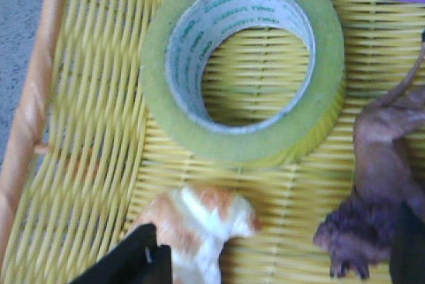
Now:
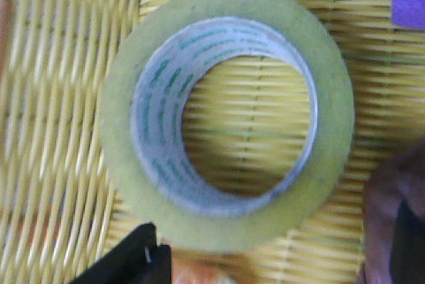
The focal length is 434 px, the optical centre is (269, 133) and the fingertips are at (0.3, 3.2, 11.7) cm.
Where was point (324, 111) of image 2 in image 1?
[320, 48]
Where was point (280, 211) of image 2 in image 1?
[287, 126]
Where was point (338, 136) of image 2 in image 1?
[332, 67]
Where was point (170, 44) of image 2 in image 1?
[197, 6]
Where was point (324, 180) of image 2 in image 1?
[321, 101]
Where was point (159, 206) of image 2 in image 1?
[189, 129]
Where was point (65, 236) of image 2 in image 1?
[103, 175]
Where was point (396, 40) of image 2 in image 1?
[378, 11]
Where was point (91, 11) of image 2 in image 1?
out of view
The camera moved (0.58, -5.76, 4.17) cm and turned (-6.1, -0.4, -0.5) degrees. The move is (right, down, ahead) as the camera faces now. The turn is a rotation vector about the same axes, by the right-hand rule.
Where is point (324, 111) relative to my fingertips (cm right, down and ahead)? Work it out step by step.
In image 1: (320, 48)
Lens distortion: small
Corrected for the turn = (320, 48) rotated by (6.1, 0.4, 0.5) degrees = (325, -1)
Disparity in y = -1 - 111 = -112 px
Pixels from centre = -1 - 133 = -134 px
Depth = (focal length · move down - pixels from centre · move ahead) / disparity = (434 · (-5.76) - (-134) · 4.17) / (-112) = (-2499.84 - (-558.78)) / (-112) = -1941.06 / (-112) = 17.3 cm
Right of the camera = (x - centre x) · depth / focal length = (324 - 269) · 17.3 / 434 = 2.2 cm
Down from the camera = (y - centre y) · depth / focal length = (111 - 133) · 17.3 / 434 = -0.9 cm
Offset = (right, down, depth) - fingertips = (2.2, -0.9, 17.3) - (0.3, 3.2, 11.7) = (1.9, -4.1, 5.6) cm
Would the fingertips close on that exact spot? no
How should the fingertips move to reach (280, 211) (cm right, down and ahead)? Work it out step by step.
In image 1: (287, 126)
Lens distortion: small
Corrected for the turn = (287, 126) rotated by (6.1, 0.4, 0.5) degrees = (290, 80)
Disparity in y = 80 - 211 = -131 px
Pixels from centre = 80 - 133 = -53 px
Depth = (focal length · move down - pixels from centre · move ahead) / disparity = (434 · (-5.76) - (-53) · 4.17) / (-131) = (-2499.84 - (-221.01)) / (-131) = -2278.83 / (-131) = 17.4 cm
Right of the camera = (x - centre x) · depth / focal length = (280 - 269) · 17.4 / 434 = 0.4 cm
Down from the camera = (y - centre y) · depth / focal length = (211 - 133) · 17.4 / 434 = 3.1 cm
Offset = (right, down, depth) - fingertips = (0.4, 3.1, 17.4) - (0.3, 3.2, 11.7) = (0.1, -0.1, 5.7) cm
Would the fingertips close on that exact spot? no
